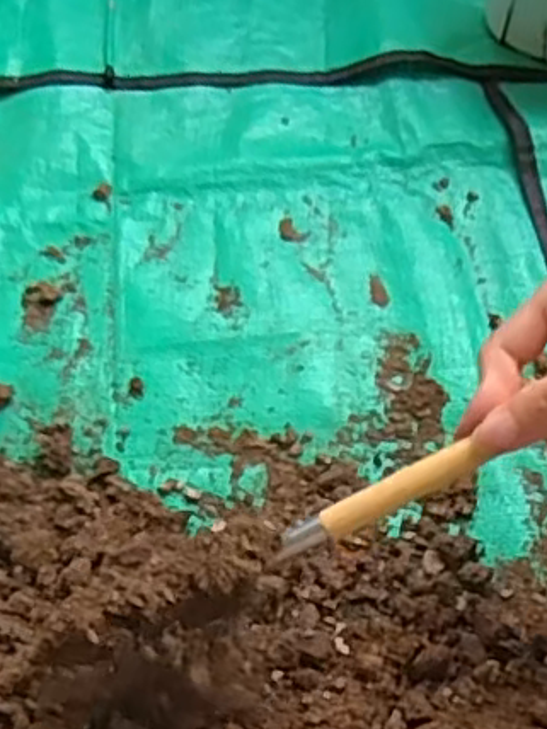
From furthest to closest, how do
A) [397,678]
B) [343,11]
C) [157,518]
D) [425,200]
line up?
1. [343,11]
2. [425,200]
3. [157,518]
4. [397,678]

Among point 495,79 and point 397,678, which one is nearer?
point 397,678

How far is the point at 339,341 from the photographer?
19.70 inches

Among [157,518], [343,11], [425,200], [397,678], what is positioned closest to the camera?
[397,678]

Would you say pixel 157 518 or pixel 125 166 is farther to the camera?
pixel 125 166

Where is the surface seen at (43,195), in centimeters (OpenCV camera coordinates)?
(-13.0, -9.5, 55.3)

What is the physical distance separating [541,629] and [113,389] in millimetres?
239

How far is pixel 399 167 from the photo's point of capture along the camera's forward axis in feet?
1.83

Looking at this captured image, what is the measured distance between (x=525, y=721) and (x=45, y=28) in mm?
496

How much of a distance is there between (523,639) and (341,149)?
0.982ft

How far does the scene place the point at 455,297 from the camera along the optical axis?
0.51m

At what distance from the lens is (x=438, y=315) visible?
0.51 metres

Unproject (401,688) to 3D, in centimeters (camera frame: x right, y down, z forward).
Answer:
(5.4, 13.6, 38.6)

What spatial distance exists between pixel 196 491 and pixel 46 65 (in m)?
0.30

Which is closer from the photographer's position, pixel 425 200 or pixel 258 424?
pixel 258 424

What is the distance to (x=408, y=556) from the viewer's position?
0.43m

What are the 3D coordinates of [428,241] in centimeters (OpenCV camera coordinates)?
(8.7, -6.7, 53.3)

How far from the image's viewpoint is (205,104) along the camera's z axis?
0.59 metres

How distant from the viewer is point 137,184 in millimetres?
556

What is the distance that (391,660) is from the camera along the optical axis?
15.28 inches

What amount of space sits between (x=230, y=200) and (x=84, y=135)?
0.332 feet

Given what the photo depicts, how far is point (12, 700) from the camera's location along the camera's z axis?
365 mm

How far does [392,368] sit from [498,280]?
0.267 ft
